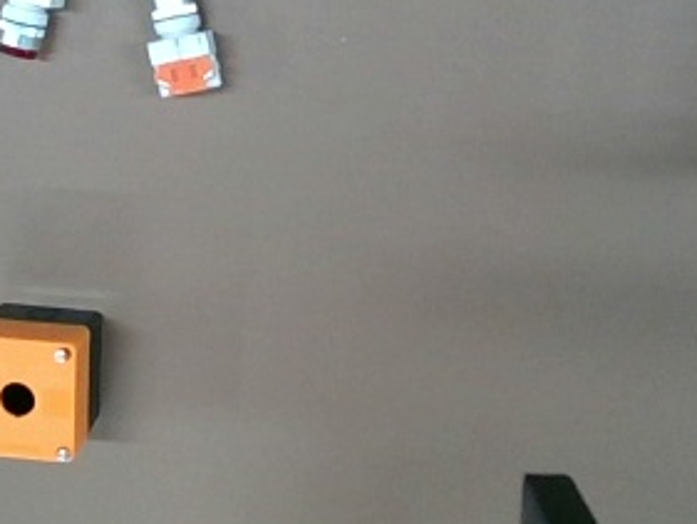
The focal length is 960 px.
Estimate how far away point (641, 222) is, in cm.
60.2
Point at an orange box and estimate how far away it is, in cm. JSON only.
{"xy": [31, 358], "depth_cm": 57.6}
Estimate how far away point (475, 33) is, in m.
0.589
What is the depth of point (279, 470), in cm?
64.3
